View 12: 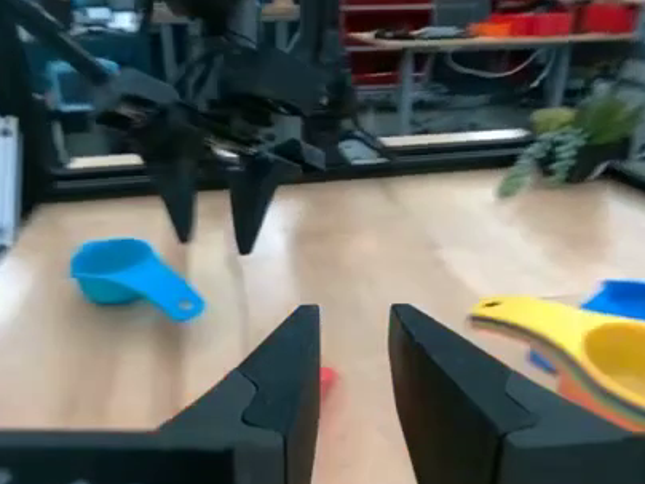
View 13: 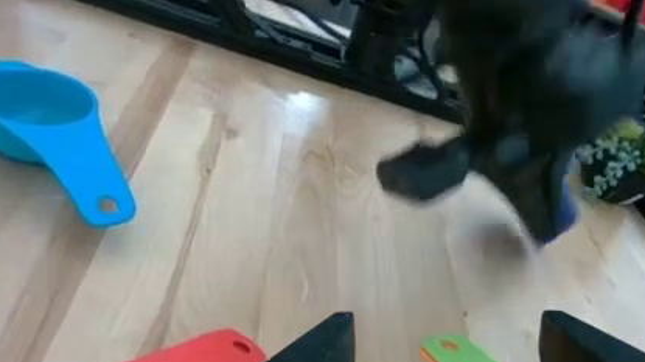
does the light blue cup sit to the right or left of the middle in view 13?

left

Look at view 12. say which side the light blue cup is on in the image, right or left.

left

